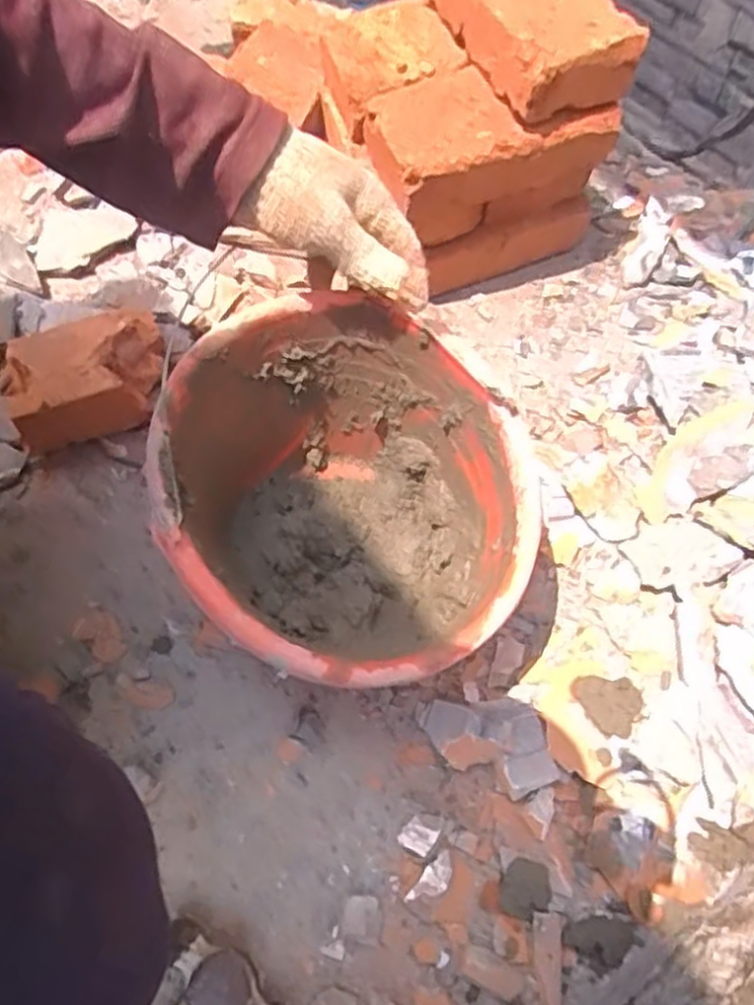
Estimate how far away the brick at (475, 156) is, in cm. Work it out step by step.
Opposite edges: (406, 215), (616, 107)
Physical size: about 20.9 cm
Size in the image = sqrt((616 - 406)^2 + (215 - 107)^2) = 236 px
Focal length: about 760 px
Depth = focal length * physical size / size in the image = 760 * 20.9 / 236 = 67.3 cm
